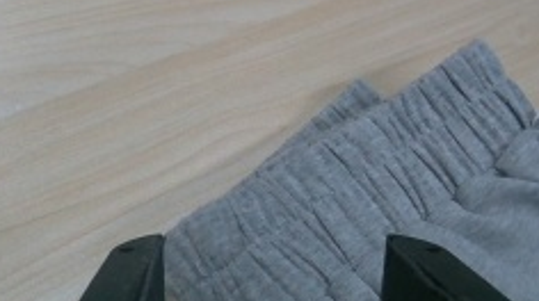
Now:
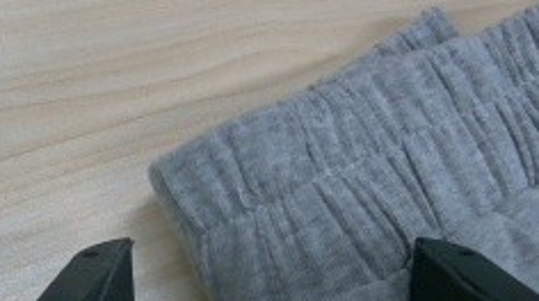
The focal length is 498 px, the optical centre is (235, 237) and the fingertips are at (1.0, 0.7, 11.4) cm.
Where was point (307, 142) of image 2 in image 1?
[239, 224]
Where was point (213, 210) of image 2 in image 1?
[184, 280]
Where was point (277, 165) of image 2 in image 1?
[220, 243]
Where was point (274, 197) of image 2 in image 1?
[222, 265]
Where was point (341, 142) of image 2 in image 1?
[266, 217]
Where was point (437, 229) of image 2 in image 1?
[346, 263]
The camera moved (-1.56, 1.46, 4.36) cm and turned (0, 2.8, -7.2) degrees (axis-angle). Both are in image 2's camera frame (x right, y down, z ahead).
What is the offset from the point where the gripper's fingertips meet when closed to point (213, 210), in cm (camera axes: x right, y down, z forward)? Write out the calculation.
Match in image 1: (184, 280)
Lens distortion: small
Without the rotation = (184, 280) rotated by (0, -2.8, 7.2) degrees = (154, 272)
Parallax in y = 272 - 210 = 62 px
Pixels from centre = 272 - 237 = 35 px
Depth = (focal length * move down - pixels from centre * move ahead) / parallax = (498 * 1.46 - 35 * 4.36) / 62 = (727.08 - 152.6) / 62 = 574.48 / 62 = 9.3 cm
Right of the camera = (x - centre x) * depth / focal length = (213 - 235) * 9.3 / 498 = -0.4 cm
Down from the camera = (y - centre y) * depth / focal length = (210 - 237) * 9.3 / 498 = -0.5 cm
From the fingertips = (right, down, depth) - fingertips = (-0.4, -0.5, 9.3) - (1.0, 0.7, 11.4) = (-1.4, -1.2, -2.1) cm
Is that point where the fingertips would close? no
